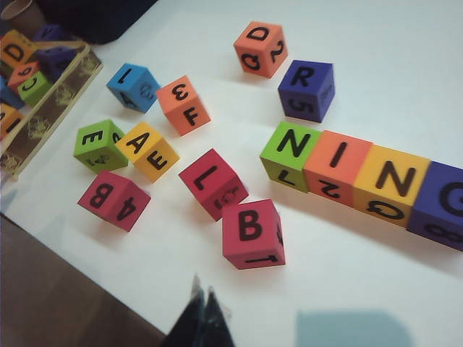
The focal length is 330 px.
Based on the image, is the orange block at (x=261, y=50) less than 4 centimetres across? (yes/no) No.
On the image's horizontal axis, does the purple block at (x=436, y=218) fall left or right of the red-pink block at (x=251, y=224)? Right.
Horizontally in the photo, is the path from the purple block at (x=436, y=218) to the orange block at (x=261, y=50) to the right or to the left? Left.
Relative to the purple block at (x=436, y=218), is the orange block at (x=261, y=50) up or down in the image? Up.
Taking the purple block at (x=436, y=218) as the reference point, is the blue block at (x=134, y=86) to the right or to the left in the picture? Left.
Along the camera's depth axis, is the orange block at (x=261, y=50) closer or farther than the purple block at (x=436, y=218)? Farther.
Which way does the red-pink block at (x=251, y=224) need to move relative to the camera to reach the blue block at (x=134, y=86), farther or closer? Farther.
In the image, does the blue block at (x=134, y=86) appear up or down from the purple block at (x=436, y=218)? Up.
